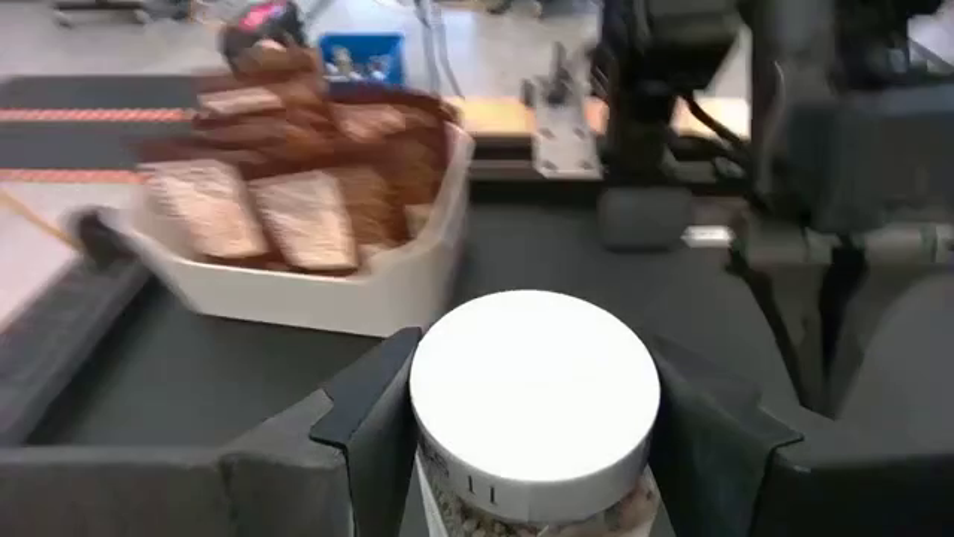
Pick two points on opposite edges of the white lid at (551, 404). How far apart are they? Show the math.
Physical size ≈ 4.2 cm
Endpoints: (413, 404), (658, 404)
Size in pixels = 658 - 413 = 245 px
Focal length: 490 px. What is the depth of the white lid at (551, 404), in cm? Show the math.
Distance from the camera = focal length × physical size / size in pixels = 490 × 4.2 / 245 = 8.4 cm
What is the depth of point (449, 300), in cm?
32.8
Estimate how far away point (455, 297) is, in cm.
33.1
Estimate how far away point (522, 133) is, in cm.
45.3
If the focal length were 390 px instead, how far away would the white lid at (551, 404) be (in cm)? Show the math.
Distance from the camera = focal length × physical size / size in pixels = 390 × 4.2 / 245 = 6.7 cm
